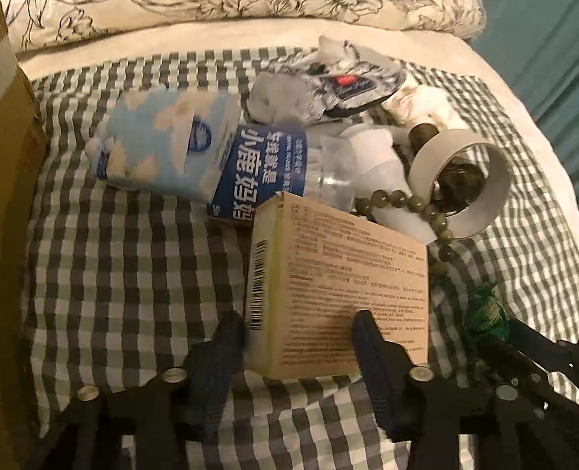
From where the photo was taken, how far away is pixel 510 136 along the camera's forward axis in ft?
0.95

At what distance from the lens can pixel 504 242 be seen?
22.6 cm

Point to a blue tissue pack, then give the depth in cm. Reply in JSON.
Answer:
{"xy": [165, 141], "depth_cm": 12.7}

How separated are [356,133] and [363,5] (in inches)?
11.89

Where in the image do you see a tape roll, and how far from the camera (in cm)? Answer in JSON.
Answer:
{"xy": [464, 180], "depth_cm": 21.0}

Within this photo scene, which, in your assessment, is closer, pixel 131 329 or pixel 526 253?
pixel 131 329

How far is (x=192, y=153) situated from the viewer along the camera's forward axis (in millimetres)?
130

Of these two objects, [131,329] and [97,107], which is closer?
[131,329]

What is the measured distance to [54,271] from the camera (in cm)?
14.9

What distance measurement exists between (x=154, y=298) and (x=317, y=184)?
0.11m

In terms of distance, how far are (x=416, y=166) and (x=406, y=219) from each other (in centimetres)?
3.8

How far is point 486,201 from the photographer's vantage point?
8.07 inches

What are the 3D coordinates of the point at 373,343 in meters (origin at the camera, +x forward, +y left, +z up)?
(0.093, -0.028, -0.036)

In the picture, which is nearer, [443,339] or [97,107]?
[443,339]

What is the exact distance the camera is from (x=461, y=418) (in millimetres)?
60

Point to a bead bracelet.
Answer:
(405, 200)

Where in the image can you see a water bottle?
[259,172]

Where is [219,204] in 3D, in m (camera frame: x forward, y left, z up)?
(0.155, 0.037, 0.016)

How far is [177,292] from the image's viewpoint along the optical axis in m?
0.16

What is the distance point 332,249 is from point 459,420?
8.2cm

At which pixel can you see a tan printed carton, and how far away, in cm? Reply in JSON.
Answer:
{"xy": [346, 279], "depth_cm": 12.3}

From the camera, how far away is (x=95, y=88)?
22.3 cm
